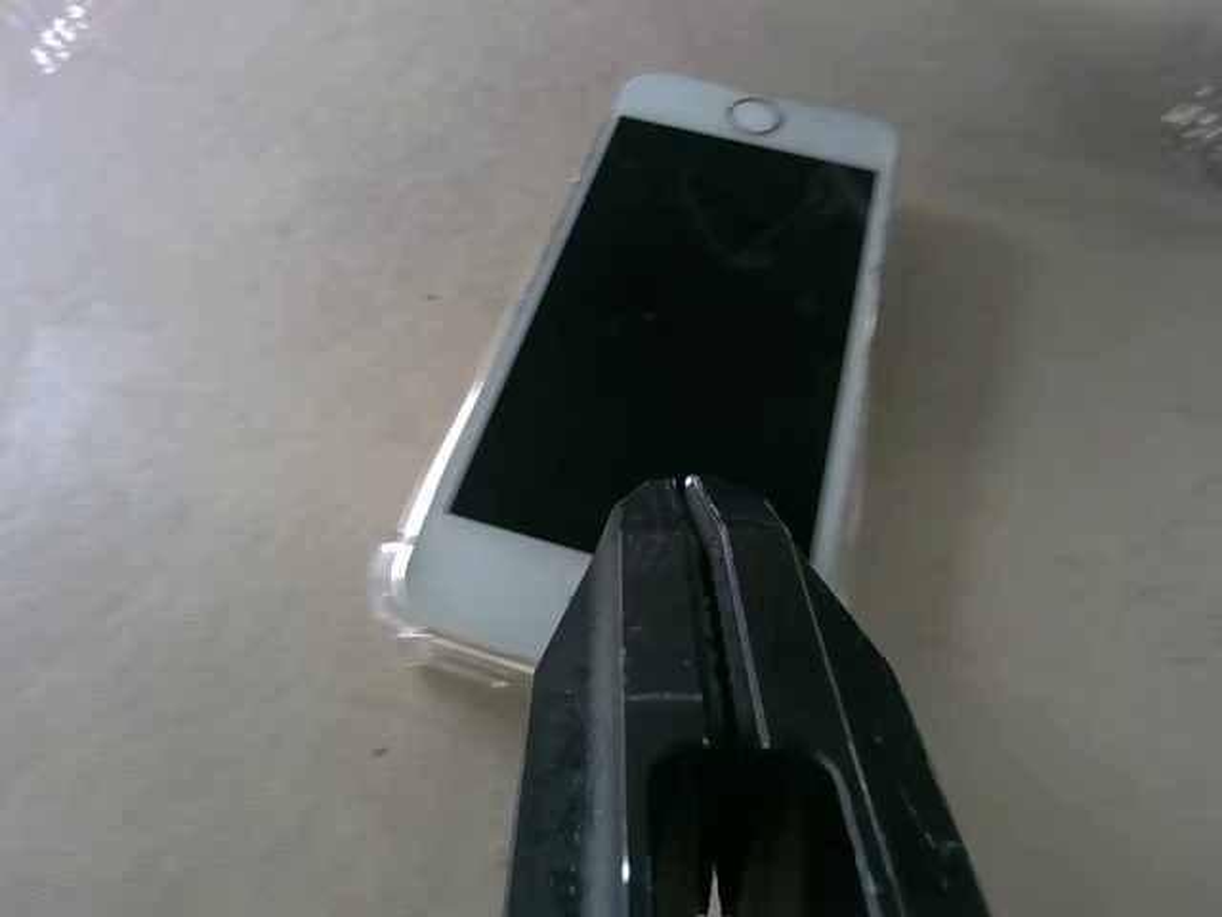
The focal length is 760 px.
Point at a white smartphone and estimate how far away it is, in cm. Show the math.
Pixel: (694, 325)
Endpoints: (497, 354), (858, 435)
Apparent span = √((858 − 497)² + (435 − 354)²) = 370 px
Physical span ≈ 5.7 cm
Distance = focal length × physical span ÷ apparent span = 760 × 5.7 ÷ 370 = 11.7 cm
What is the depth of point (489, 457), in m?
0.110
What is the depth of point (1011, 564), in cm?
11.4
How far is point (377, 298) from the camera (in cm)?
13.9
